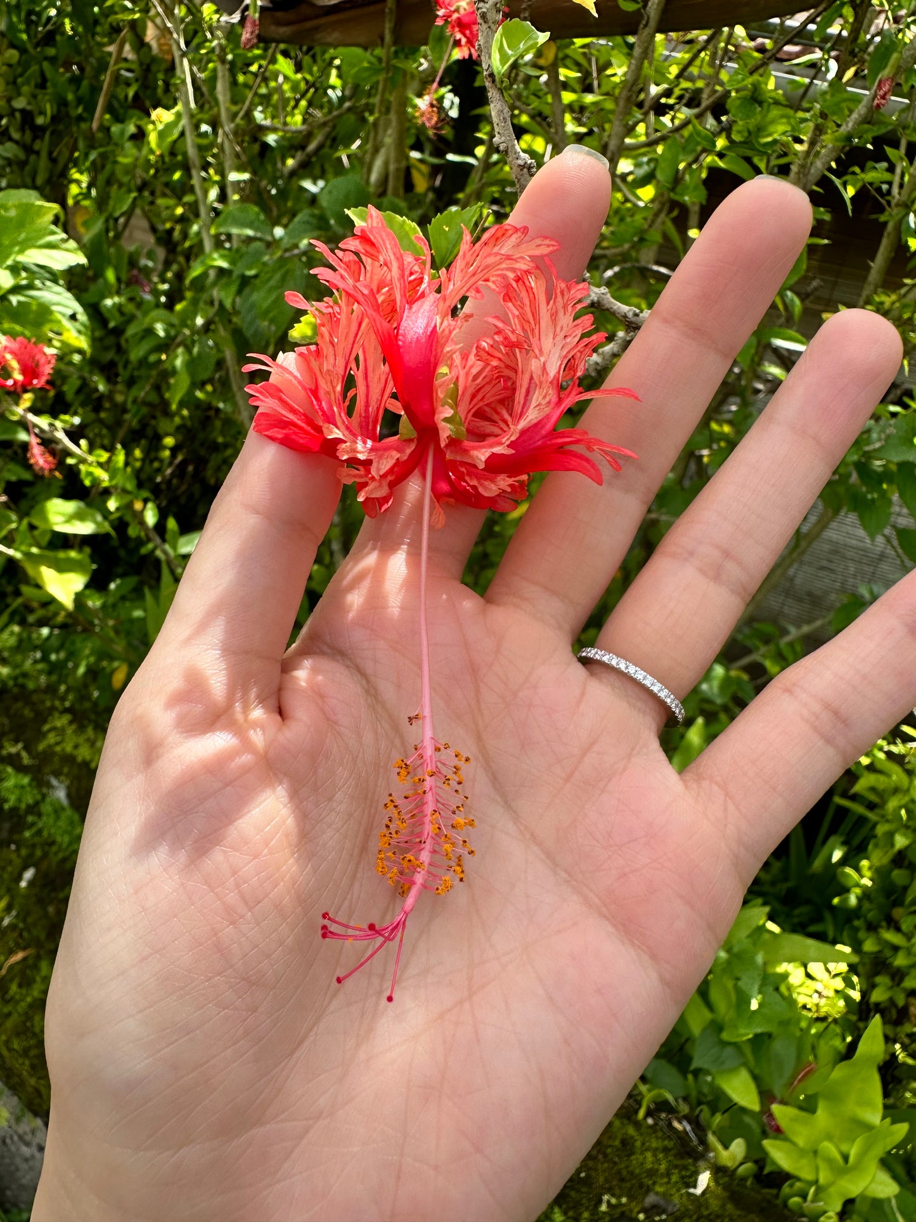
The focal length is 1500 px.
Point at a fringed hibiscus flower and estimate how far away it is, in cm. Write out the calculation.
Location: (440, 440)
Edges: (391, 996), (464, 233)
Apparent size = sqrt((464 - 391)^2 + (996 - 233)^2) = 766 px
Real size ≈ 11.3 cm
Distance = focal length * real size / apparent size = 1500 * 11.3 / 766 = 22.1 cm
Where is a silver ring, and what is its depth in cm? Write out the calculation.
Location: (635, 676)
Edges: (582, 649), (683, 708)
Apparent size = sqrt((683 - 582)^2 + (708 - 649)^2) = 117 px
Real size ≈ 1.9 cm
Distance = focal length * real size / apparent size = 1500 * 1.9 / 117 = 24.4 cm
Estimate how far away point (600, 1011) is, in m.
0.225
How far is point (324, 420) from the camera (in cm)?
21.7
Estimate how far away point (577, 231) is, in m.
0.241
